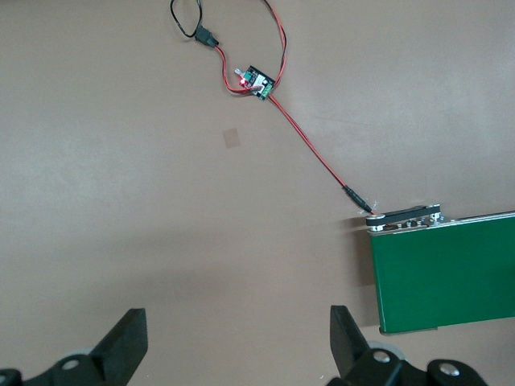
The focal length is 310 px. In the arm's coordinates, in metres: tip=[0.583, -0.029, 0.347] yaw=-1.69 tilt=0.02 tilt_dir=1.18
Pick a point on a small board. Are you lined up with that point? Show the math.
Small board: pixel (259, 80)
Where the gripper would land: (259, 216)
Error right in the picture ~ 0.005 m
Error up in the picture ~ 0.218 m
Picture right, in the arm's axes = (cos(yaw), sin(yaw)) = (cos(-1.69), sin(-1.69)) = (-0.119, -0.993)
Picture up, in the arm's axes = (-sin(yaw), cos(yaw)) = (0.993, -0.119)
Move = error right * picture right + error up * picture up = 0.005 * (-0.119, -0.993) + 0.218 * (0.993, -0.119) = (0.216, -0.031) m
Goal = tip + move = (0.583, -0.029) + (0.216, -0.031) = (0.799, -0.060) m
Length of the move = sqrt(0.216**2 + (-0.031)**2) = 0.218 m
Lined up (within 0.02 m)? 0.218 >= 0.02, so no
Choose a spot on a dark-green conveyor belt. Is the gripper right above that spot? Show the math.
Dark-green conveyor belt: pixel (442, 273)
Where the gripper would land: (259, 216)
Error right in the picture ~ 0.268 m
Error up in the picture ~ -0.079 m
Picture right, in the arm's axes = (cos(yaw), sin(yaw)) = (cos(-1.69), sin(-1.69)) = (-0.119, -0.993)
Picture up, in the arm's axes = (-sin(yaw), cos(yaw)) = (0.993, -0.119)
Move = error right * picture right + error up * picture up = 0.268 * (-0.119, -0.993) + (-0.079) * (0.993, -0.119) = (-0.110, -0.257) m
Goal = tip + move = (0.583, -0.029) + (-0.110, -0.257) = (0.473, -0.286) m
Length of the move = sqrt((-0.110)**2 + (-0.257)**2) = 0.280 m
Lined up (within 0.02 m)? 0.280 >= 0.02, so no
